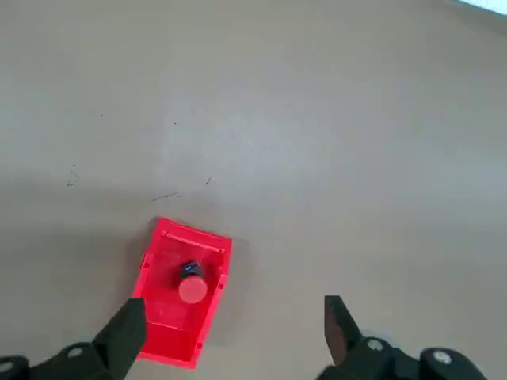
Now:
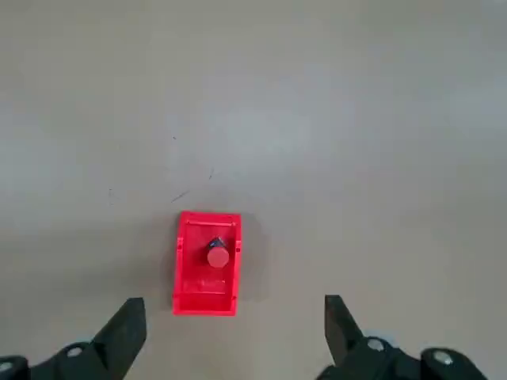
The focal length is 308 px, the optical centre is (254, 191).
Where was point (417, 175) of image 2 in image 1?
[439, 239]
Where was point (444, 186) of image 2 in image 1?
[463, 257]
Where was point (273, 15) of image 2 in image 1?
[329, 13]
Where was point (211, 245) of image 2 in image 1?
[187, 269]
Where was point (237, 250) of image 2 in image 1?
[219, 286]
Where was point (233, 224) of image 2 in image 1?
[221, 250]
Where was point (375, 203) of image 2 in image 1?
[388, 260]
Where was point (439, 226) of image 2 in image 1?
[447, 301]
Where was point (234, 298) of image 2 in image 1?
[200, 346]
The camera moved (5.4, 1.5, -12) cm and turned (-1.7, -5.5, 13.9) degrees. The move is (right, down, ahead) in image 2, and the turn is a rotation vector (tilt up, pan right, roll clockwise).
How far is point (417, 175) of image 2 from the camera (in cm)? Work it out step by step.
Same point in image 1: (439, 239)
Lens distortion: small
Without the rotation = (439, 239) rotated by (1.7, 5.5, -13.9) degrees = (487, 180)
Parallax in x = 487 - 417 = 70 px
Pixels from centre = 487 - 254 = 233 px
Depth = (focal length · move right - pixels from centre · move ahead) / parallax = (308 · 5.4 - 233 · (-12)) / 70 = (1663.2 - (-2796)) / 70 = 4459.2 / 70 = 63.7 cm
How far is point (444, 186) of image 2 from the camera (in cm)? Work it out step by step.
Same point in image 1: (463, 257)
Lens distortion: small
Without the rotation = (463, 257) rotated by (1.7, 5.5, -13.9) degrees = (518, 193)
Parallax in x = 518 - 444 = 74 px
Pixels from centre = 518 - 254 = 264 px
Depth = (focal length · move right - pixels from centre · move ahead) / parallax = (308 · 5.4 - 264 · (-12)) / 74 = (1663.2 - (-3168)) / 74 = 4831.2 / 74 = 65.3 cm
